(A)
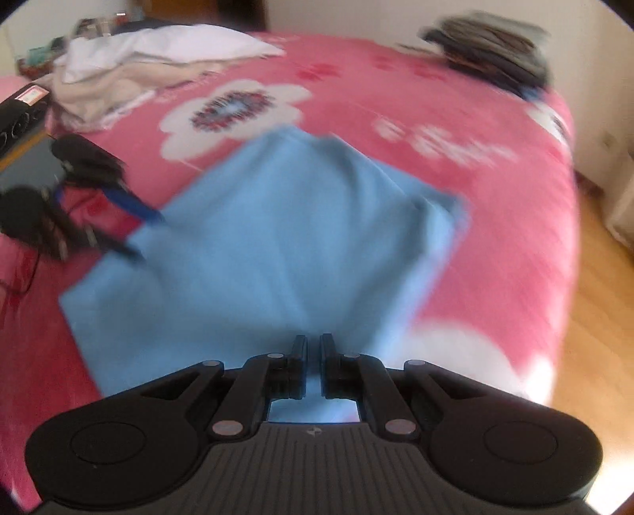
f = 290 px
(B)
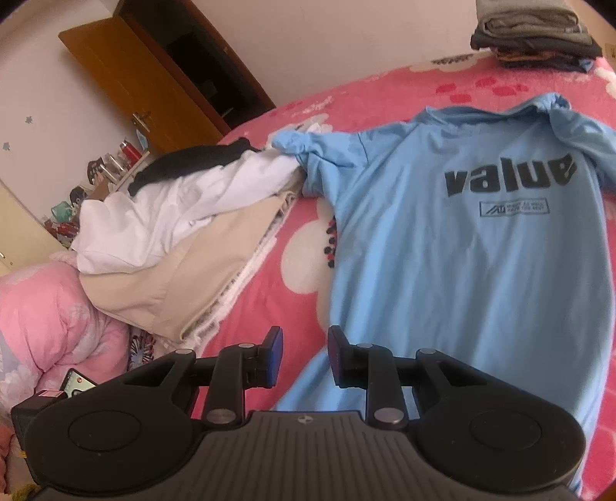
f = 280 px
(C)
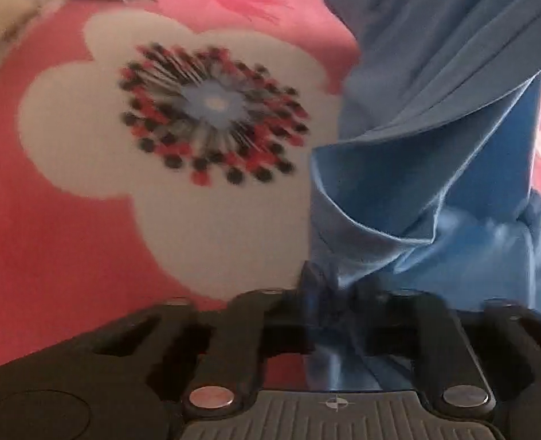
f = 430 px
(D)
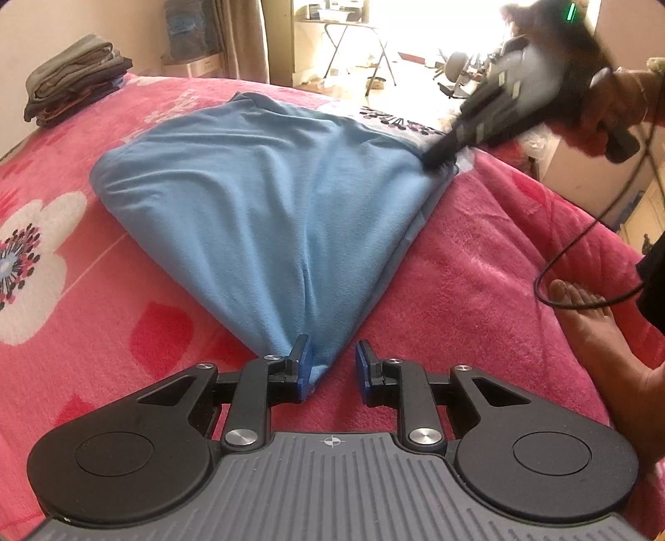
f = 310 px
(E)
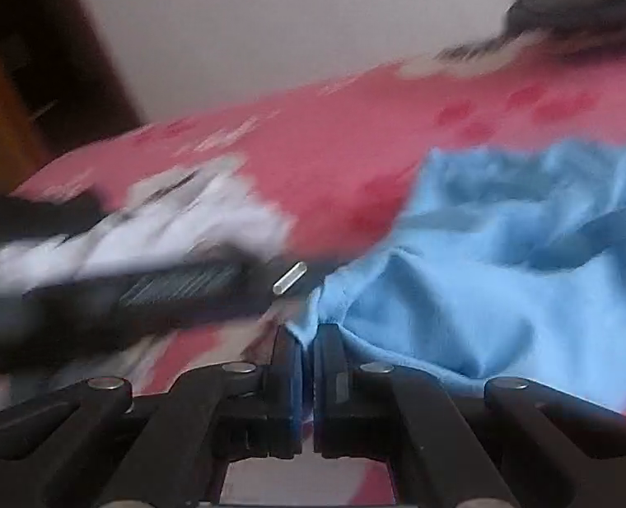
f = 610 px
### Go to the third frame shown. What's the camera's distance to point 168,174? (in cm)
21.9 centimetres

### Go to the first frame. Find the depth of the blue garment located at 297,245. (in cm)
21.5 centimetres

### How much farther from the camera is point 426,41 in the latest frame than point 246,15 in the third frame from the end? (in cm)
128.4 centimetres

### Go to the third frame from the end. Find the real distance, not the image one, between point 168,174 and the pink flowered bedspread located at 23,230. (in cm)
8.1 centimetres

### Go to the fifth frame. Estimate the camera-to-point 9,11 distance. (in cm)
254.9 centimetres

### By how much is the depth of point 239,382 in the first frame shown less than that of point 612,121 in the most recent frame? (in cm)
47.5 centimetres

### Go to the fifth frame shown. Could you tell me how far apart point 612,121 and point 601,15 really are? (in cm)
14.7 centimetres

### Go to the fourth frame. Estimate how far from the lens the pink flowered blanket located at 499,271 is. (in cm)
21.5 centimetres

